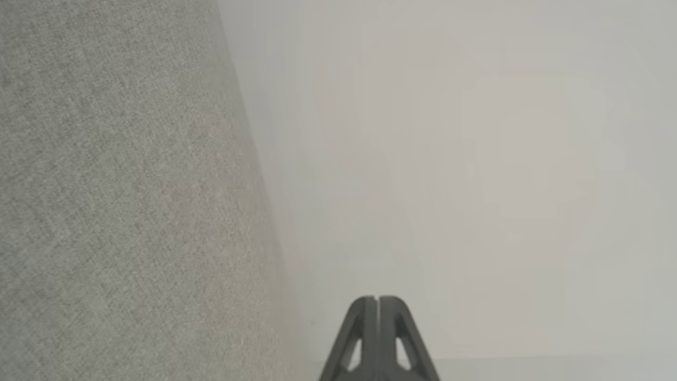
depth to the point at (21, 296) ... 6 in.
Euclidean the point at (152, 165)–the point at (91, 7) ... 3 in.
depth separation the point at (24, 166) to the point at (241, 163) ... 8 in.
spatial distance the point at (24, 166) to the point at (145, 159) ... 3 in.
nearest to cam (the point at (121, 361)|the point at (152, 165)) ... The point at (121, 361).
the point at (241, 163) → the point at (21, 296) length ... 9 in.
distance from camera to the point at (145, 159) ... 9 in.
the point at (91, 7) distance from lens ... 9 in.
